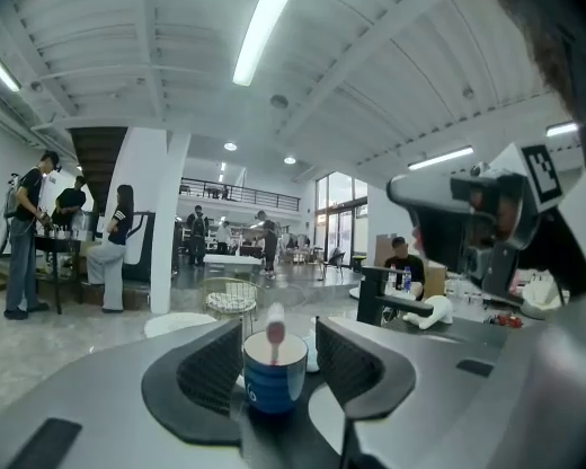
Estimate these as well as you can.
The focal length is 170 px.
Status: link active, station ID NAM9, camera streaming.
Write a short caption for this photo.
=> Gripper around a cup in a workshop
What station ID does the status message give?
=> NAM9
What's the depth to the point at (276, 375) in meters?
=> 0.14
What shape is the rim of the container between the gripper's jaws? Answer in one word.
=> Round
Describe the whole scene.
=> A gripper with two dark jaws is positioned around a blue and white cup on a table. Behind it is a large, bright indoor space with white walls, ceiling lights and a railed upper level. Several people are standing or sitting around the room, some of them near tables.
